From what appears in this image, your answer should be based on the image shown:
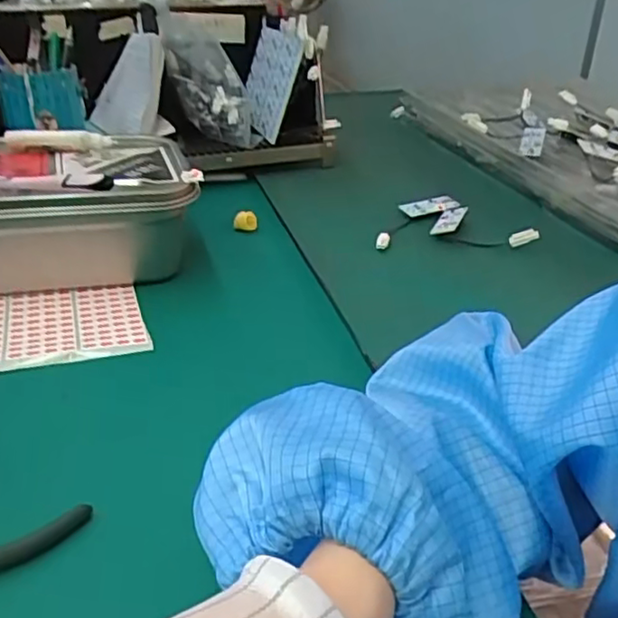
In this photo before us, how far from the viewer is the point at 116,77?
2.783 ft

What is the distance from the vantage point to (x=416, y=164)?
33.48 inches

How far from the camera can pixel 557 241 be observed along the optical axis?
63.3cm

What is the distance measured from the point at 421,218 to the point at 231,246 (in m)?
0.201

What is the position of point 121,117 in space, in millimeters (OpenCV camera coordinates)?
(-231, -236, 799)

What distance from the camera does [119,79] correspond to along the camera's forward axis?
83.5 cm

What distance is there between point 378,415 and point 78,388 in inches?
10.73

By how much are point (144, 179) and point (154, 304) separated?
0.355 ft

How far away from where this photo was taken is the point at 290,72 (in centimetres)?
76.5

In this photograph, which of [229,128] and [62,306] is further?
[229,128]

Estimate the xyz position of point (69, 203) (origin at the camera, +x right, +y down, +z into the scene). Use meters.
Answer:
(-0.182, -0.080, 0.491)

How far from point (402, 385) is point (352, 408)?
119 millimetres

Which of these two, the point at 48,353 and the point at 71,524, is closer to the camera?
the point at 71,524

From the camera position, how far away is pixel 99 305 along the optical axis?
54.3cm

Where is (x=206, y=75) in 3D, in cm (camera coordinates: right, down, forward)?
(-12.8, -29.2, 80.9)

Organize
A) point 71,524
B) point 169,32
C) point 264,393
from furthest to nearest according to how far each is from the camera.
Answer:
point 169,32, point 264,393, point 71,524

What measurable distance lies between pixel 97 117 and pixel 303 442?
2.492 ft

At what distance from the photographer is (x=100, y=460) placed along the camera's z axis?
434 millimetres

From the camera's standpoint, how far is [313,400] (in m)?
0.251

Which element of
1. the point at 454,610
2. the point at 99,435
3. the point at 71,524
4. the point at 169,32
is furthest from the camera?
the point at 169,32

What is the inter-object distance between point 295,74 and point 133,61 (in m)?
0.220

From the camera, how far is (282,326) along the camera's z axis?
0.558 meters

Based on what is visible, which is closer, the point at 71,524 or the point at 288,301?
the point at 71,524
